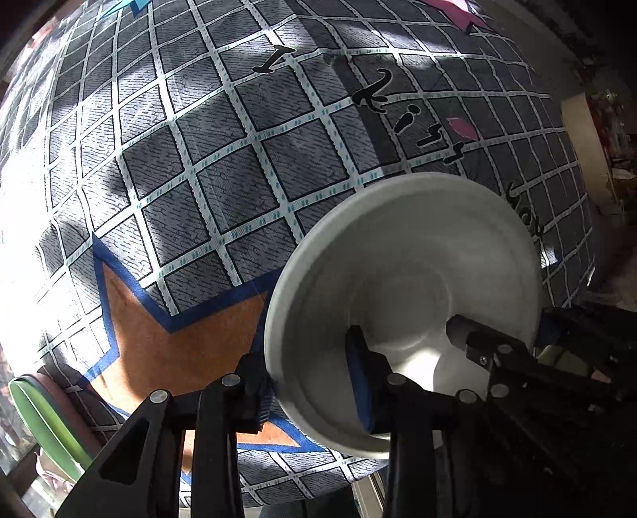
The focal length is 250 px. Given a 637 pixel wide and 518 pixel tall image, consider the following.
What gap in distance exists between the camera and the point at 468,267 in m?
0.118

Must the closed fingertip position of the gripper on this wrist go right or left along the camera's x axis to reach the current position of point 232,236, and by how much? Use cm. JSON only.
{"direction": "left", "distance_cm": 4.8}

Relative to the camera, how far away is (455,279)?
0.126m

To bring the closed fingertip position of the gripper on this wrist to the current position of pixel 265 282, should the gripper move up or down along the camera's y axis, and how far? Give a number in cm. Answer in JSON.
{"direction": "up", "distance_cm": 2.8}

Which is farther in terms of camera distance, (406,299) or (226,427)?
(406,299)

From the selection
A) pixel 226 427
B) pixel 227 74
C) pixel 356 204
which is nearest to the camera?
pixel 226 427

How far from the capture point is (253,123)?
0.130 meters

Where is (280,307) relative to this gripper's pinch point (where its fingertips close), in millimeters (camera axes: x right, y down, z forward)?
(-13, -21, -37)

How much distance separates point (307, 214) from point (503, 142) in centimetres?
18.5

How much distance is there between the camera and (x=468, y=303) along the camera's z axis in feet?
0.410

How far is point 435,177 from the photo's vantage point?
8.2 cm

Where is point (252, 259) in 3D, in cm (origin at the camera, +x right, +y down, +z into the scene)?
(-3.7, -0.7, 14.1)

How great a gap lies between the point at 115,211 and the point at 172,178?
0.169 ft

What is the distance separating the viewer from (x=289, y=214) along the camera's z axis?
0.458ft

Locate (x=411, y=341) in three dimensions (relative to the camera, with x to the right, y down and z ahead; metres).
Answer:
(0.059, 0.043, 0.138)

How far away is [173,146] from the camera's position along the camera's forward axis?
12.6cm

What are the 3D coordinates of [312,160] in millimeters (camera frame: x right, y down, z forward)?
(-1, -66, 137)

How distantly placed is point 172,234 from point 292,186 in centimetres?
8.0

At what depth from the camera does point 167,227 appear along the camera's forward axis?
0.432 feet

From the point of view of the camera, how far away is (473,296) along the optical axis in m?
0.122

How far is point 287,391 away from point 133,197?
0.152 m

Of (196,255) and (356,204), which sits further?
(196,255)

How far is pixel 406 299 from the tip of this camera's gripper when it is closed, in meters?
0.057

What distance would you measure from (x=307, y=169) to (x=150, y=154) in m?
0.108

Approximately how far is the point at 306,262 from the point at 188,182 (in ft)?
0.326

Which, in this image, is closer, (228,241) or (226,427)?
(226,427)

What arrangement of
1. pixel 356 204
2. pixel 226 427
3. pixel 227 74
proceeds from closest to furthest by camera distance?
pixel 226 427 < pixel 356 204 < pixel 227 74
